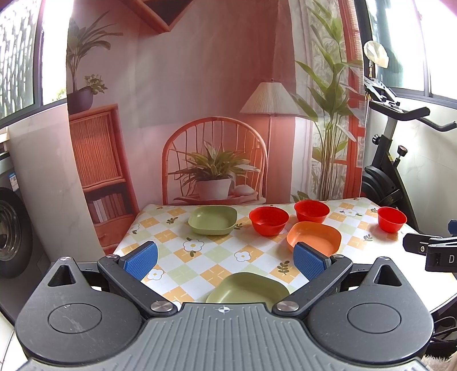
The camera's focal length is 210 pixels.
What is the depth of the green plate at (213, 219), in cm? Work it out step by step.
Actual span ≈ 15.5 cm
Opposite edges: (188, 220), (236, 220)
Apparent span = 236 - 188 = 48 px
Distance = focal length × actual span / apparent span = 210 × 15.5 / 48 = 67.8 cm
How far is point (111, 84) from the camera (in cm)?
61.3
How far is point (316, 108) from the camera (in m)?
0.794
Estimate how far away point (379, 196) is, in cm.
90.5
